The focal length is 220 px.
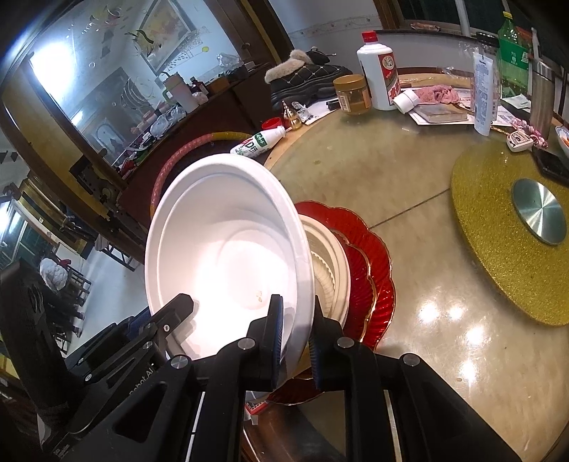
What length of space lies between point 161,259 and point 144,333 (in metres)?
0.068

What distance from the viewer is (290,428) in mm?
182

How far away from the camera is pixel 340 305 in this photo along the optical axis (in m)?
0.151

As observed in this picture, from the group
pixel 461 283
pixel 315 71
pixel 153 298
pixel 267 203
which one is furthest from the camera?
pixel 315 71

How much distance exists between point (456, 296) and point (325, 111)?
536mm

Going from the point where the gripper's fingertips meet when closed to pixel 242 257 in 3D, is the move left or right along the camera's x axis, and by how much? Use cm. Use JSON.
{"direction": "left", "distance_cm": 3.8}

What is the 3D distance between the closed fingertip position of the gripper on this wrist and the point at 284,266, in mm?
27

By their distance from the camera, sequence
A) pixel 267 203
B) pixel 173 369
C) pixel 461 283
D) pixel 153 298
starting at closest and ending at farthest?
pixel 173 369 < pixel 267 203 < pixel 153 298 < pixel 461 283

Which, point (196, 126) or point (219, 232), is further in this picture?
point (196, 126)

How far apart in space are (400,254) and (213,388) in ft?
0.835

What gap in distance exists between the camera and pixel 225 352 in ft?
0.232

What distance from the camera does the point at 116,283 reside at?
189.0cm

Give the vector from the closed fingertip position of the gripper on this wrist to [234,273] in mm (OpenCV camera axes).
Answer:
(-44, -14, 35)

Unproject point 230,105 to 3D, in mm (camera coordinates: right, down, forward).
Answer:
(-352, -825, 1076)

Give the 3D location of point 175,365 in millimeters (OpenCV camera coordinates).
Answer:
(-41, 44, 62)

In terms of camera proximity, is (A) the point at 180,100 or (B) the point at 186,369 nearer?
(B) the point at 186,369

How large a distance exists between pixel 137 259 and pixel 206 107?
934mm

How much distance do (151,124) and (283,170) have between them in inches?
40.36

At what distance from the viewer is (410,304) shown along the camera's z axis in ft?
0.698

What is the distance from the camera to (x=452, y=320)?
0.593 feet

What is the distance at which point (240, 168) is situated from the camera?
11.1 centimetres

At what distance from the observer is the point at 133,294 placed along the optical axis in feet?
5.395

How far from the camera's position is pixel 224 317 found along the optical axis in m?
0.160

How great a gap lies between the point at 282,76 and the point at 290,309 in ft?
2.034

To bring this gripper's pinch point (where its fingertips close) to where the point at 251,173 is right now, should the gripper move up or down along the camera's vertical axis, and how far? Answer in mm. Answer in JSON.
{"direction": "up", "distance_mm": 73}

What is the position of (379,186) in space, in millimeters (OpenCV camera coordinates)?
(139, -92, 315)
